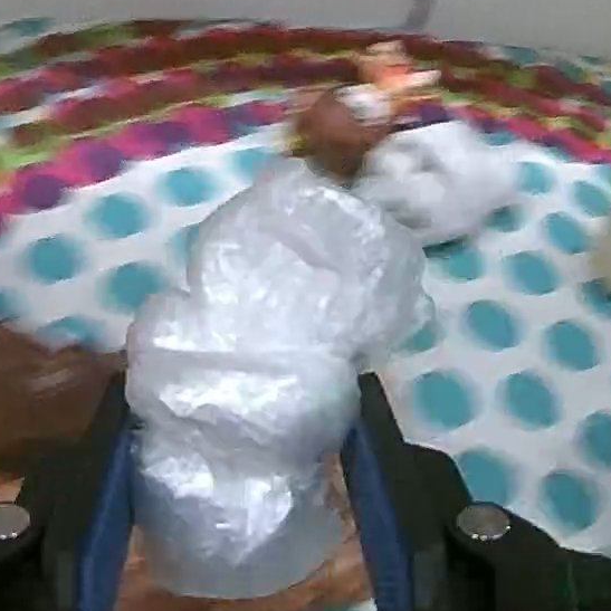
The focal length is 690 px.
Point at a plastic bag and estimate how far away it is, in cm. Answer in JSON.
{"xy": [298, 290], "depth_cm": 11.0}
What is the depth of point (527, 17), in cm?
40.7
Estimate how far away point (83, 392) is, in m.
0.163
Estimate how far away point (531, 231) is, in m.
0.290
